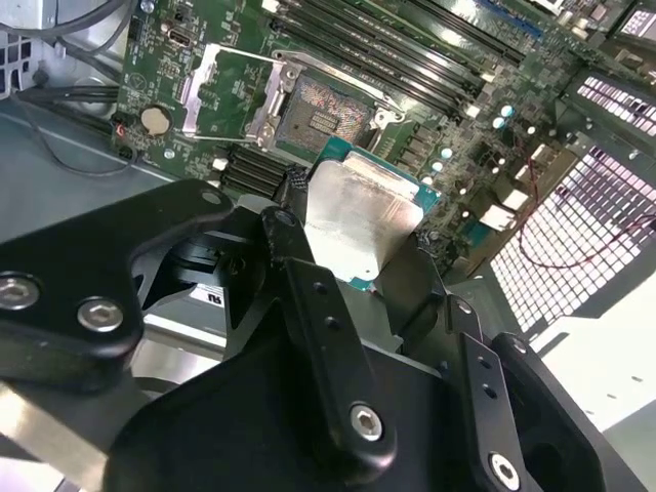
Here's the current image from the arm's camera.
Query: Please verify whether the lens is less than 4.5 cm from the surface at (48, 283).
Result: no
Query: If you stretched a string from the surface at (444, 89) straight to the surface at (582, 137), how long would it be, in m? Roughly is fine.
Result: Close to 0.10 m.
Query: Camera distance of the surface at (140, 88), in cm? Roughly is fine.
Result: Maybe 29 cm.
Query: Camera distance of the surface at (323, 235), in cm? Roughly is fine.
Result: Estimated at 15 cm.
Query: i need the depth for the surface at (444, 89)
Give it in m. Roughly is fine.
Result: 0.28 m or so.
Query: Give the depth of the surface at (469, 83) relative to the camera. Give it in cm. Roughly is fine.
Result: 28 cm or so.
